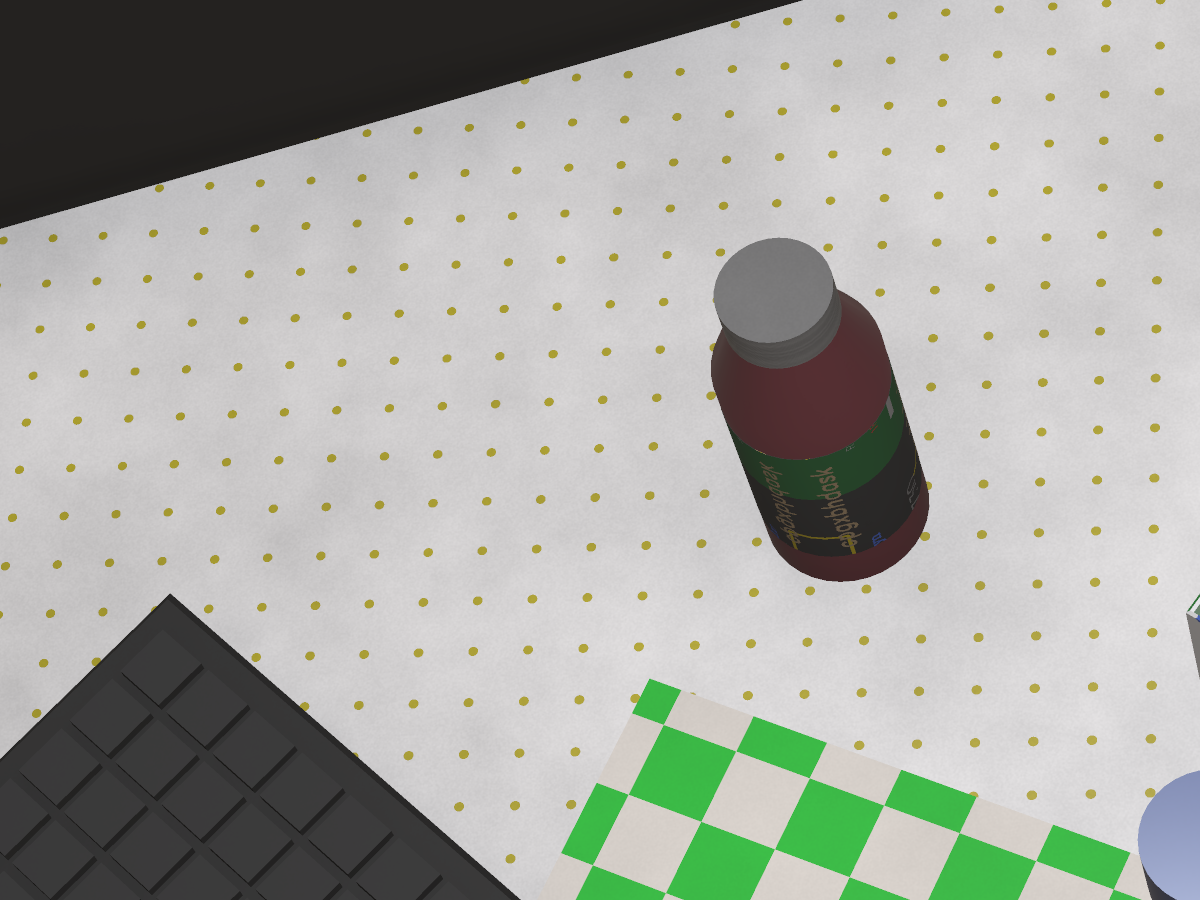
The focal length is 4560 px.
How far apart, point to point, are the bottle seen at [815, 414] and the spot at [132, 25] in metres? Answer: 0.20
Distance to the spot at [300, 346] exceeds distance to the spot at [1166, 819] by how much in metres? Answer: 0.37
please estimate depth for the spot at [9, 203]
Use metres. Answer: 1.30
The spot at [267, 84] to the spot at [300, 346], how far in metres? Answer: 0.08
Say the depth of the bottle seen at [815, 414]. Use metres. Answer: 1.14
